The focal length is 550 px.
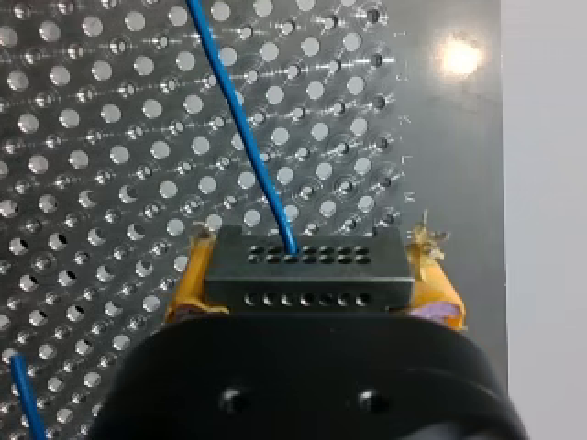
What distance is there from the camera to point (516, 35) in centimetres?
27.4

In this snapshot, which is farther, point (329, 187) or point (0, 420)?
point (0, 420)

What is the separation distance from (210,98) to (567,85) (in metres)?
0.184

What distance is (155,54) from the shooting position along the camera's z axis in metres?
0.261

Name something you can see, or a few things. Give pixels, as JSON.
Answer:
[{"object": "cable", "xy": [241, 118]}, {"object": "connector", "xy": [303, 266]}]

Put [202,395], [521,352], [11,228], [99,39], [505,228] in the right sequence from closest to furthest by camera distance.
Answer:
[202,395], [99,39], [11,228], [505,228], [521,352]

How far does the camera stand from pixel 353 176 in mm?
278

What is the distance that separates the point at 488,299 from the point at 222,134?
16.8 cm

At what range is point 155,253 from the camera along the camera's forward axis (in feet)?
0.936

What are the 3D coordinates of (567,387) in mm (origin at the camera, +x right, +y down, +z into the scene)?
(168, 103, 334)

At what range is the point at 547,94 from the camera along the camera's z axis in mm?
284

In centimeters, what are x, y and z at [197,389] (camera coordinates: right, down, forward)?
(-1.2, 2.1, 6.8)

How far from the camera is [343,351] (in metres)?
0.074

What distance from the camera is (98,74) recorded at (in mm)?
262

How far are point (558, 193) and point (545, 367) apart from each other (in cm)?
10.8

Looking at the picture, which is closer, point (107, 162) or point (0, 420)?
point (107, 162)

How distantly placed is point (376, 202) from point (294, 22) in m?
0.096

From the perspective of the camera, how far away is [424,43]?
0.263 metres
